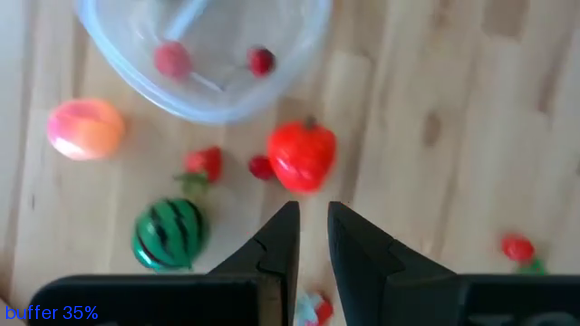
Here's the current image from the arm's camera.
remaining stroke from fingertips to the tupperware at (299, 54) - 192 mm.
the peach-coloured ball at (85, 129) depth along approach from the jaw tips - 128 mm.
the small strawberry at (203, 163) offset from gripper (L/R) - 85 mm to the left.
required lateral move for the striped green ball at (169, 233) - Left.
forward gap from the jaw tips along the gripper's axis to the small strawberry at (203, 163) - 136 mm.
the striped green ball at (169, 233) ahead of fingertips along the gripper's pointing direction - 95 mm.
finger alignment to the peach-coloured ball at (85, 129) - 173 mm to the left and 5 mm up.
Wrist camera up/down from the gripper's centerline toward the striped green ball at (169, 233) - Down.
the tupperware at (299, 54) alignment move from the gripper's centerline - 4 mm to the left and 59 mm up.
